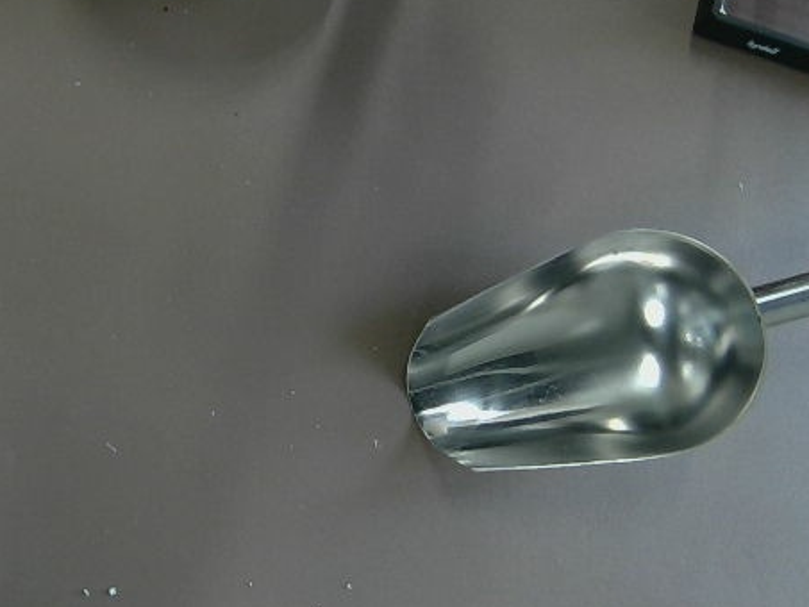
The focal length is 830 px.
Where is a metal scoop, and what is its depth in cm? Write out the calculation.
Pixel: (620, 350)
Opposite edges: (621, 233), (640, 457)
Apparent size = sqrt((640 - 621)^2 + (457 - 233)^2) = 225 px
Physical size ≈ 9.9 cm
Distance from the camera = focal length * physical size / apparent size = 830 * 9.9 / 225 = 36.5 cm
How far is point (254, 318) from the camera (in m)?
0.388
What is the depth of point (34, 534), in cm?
36.3
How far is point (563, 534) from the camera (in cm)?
37.9
